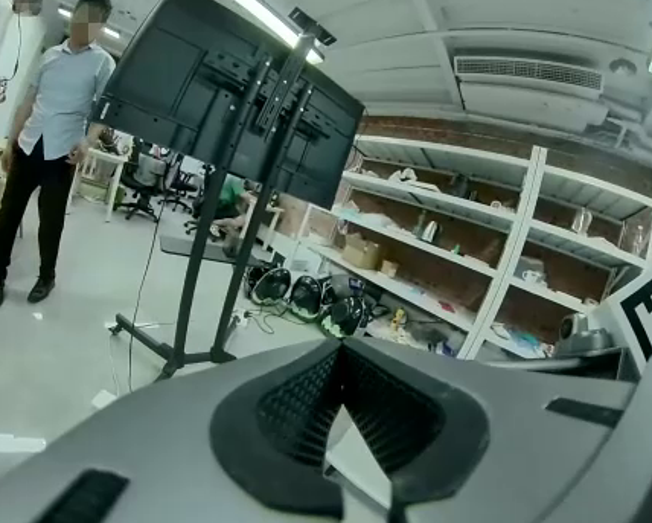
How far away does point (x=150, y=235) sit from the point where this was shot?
7.9 feet
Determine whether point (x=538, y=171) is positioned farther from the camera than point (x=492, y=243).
No
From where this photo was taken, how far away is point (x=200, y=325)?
4.7 feet
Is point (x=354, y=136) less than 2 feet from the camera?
No
